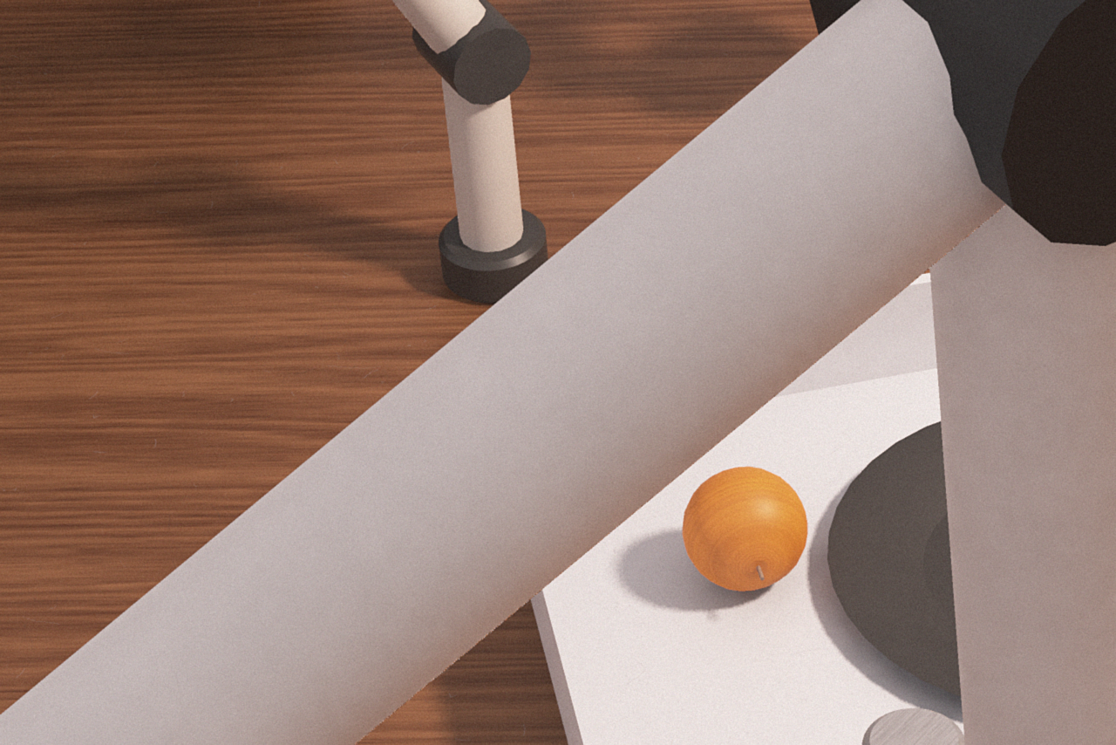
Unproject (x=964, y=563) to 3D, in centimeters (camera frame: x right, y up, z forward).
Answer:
(13.7, -6.5, 106.3)

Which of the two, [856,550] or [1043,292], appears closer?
[1043,292]

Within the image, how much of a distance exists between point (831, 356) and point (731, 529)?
211 millimetres

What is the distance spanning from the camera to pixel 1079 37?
0.87 meters

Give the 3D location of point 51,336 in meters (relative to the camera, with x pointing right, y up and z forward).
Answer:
(-0.343, 0.024, 2.124)

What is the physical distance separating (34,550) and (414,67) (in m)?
0.55

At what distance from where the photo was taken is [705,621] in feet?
6.11

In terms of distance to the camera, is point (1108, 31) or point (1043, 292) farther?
point (1043, 292)

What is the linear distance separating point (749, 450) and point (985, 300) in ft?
3.33

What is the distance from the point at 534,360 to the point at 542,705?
944 millimetres

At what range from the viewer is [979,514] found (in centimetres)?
103.7

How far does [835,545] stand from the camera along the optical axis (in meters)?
1.88

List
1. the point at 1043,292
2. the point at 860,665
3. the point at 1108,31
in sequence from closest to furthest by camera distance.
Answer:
the point at 1108,31 → the point at 1043,292 → the point at 860,665

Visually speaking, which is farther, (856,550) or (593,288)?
(856,550)

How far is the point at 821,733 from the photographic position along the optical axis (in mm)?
1787

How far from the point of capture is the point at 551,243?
7.093 ft

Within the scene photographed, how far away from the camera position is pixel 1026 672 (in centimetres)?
107.4

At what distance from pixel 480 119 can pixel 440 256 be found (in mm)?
126

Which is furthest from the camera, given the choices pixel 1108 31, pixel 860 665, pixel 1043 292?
pixel 860 665

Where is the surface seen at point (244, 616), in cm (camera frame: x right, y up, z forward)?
(-9.0, -7.0, 90.1)

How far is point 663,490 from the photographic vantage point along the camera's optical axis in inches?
76.96

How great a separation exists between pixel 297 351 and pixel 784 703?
1.519 ft

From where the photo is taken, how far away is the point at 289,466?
2003 mm
